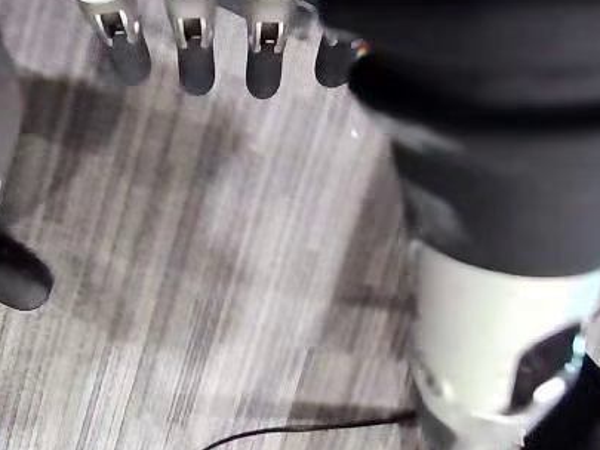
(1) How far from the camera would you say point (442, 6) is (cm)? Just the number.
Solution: 5.5
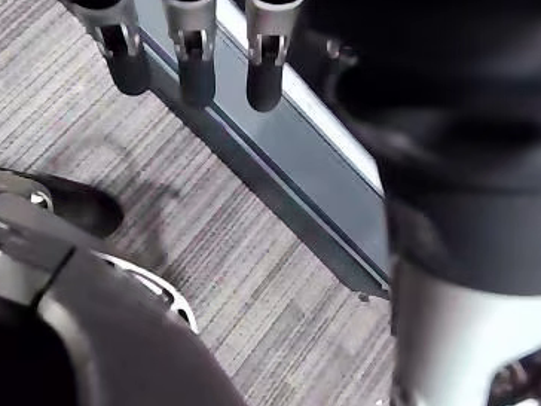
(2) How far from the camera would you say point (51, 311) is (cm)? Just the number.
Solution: 9.8
